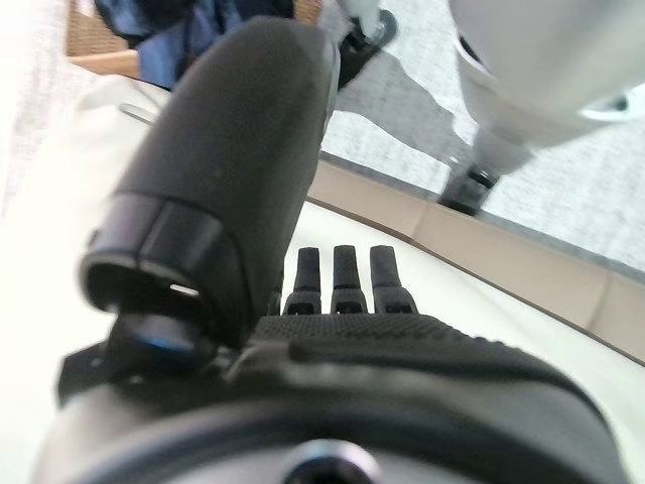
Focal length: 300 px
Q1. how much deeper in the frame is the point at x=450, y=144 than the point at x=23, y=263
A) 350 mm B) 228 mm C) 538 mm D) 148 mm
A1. D) 148 mm

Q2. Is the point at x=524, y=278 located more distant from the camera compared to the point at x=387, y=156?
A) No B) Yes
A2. A) No

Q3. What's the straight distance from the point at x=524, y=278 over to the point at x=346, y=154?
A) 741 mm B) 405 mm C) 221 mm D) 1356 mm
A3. B) 405 mm

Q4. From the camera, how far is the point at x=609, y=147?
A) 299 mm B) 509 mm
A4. B) 509 mm

